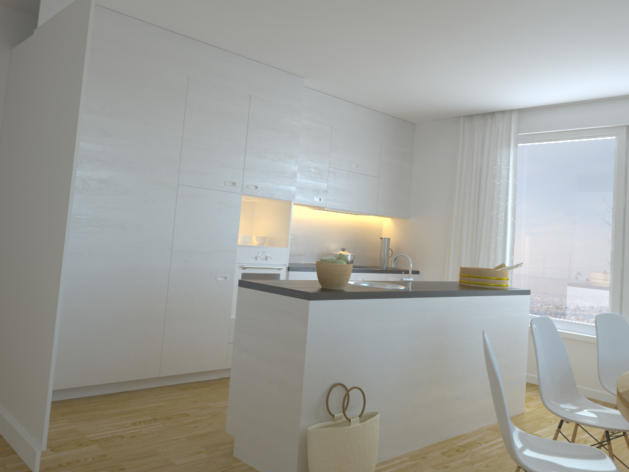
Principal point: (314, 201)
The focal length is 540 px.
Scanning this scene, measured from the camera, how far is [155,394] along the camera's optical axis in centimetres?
396

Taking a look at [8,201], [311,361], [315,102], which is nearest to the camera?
[311,361]

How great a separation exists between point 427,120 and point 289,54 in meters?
2.44

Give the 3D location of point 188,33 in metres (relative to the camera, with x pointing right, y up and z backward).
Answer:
(-0.96, 1.28, -4.15)

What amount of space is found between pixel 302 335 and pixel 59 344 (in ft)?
6.15

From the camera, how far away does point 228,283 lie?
14.7 feet

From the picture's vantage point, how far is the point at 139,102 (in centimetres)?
396

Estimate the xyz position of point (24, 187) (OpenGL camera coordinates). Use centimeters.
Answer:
(-174, 8, -326)

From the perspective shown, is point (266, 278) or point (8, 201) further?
point (266, 278)

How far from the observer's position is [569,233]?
17.1 feet

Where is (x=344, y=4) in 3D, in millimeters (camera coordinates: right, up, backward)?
(188, 1246, -3438)

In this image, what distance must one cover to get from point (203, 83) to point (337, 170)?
1.85 meters

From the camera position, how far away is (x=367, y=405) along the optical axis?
296 centimetres

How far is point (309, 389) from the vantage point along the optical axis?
8.75 ft

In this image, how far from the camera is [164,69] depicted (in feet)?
13.4

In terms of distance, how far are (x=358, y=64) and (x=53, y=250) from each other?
2.83 meters

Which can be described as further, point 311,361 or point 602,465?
point 311,361

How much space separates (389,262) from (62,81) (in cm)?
456

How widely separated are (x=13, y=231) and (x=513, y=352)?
11.7ft

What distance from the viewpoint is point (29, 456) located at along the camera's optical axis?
8.73 feet

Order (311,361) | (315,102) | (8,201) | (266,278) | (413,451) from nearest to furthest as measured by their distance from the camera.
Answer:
(311,361) → (413,451) → (8,201) → (266,278) → (315,102)

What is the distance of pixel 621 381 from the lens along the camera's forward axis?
7.32 ft

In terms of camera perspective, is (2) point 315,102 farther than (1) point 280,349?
Yes
